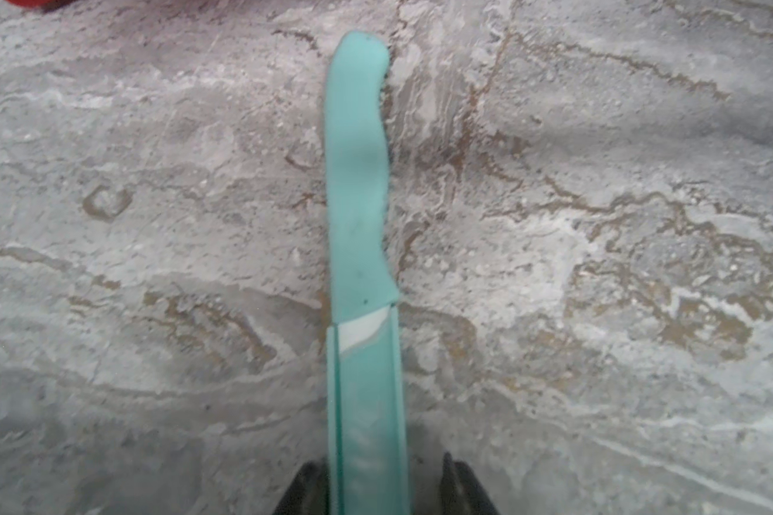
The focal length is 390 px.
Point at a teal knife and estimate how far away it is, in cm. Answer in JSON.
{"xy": [370, 494], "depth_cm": 9.4}
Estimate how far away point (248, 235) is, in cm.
11.4
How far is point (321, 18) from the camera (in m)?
0.135
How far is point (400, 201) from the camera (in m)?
0.116
